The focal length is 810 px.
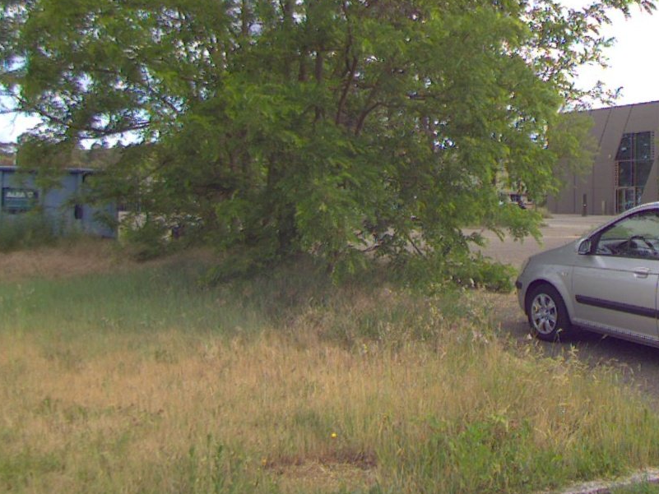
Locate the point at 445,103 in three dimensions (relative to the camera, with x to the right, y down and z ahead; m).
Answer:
(1.37, -1.62, 9.32)

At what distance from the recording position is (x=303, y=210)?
26.7 ft

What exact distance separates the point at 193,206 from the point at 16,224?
3.33 metres

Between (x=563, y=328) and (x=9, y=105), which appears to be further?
(x=9, y=105)

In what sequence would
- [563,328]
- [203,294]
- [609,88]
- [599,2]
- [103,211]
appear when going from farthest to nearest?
[103,211] > [609,88] > [599,2] > [203,294] > [563,328]

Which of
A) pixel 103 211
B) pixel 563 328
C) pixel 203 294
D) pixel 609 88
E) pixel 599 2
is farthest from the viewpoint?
pixel 103 211

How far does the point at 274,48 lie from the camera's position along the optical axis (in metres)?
9.37

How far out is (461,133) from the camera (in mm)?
8722

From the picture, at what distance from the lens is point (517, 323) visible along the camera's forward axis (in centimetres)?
850

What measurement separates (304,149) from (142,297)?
235 cm

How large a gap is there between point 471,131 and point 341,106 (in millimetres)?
3601

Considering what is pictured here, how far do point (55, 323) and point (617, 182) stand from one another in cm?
7086

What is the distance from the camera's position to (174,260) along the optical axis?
35.4 feet

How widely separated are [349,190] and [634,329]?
3224mm

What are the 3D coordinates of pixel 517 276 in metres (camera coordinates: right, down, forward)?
(1.98, 0.30, 8.36)

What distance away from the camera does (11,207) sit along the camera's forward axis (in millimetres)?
14962

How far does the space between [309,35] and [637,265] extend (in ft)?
15.8

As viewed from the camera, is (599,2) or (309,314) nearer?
(309,314)

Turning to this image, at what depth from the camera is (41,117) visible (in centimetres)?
1335

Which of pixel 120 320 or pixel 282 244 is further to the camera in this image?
pixel 282 244

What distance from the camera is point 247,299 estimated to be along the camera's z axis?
9.01 m

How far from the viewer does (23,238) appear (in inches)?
566

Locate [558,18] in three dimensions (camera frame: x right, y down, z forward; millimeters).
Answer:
(2920, -2804, 9927)
